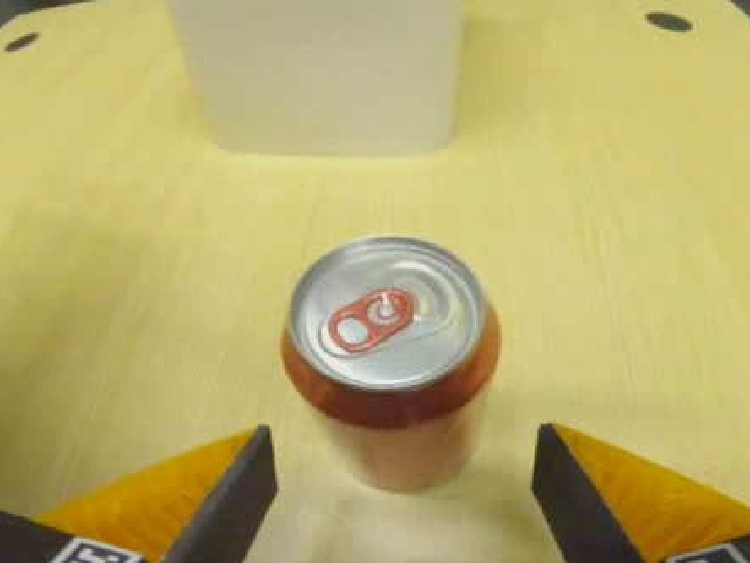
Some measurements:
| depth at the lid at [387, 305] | 145mm |
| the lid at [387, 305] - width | 53mm |
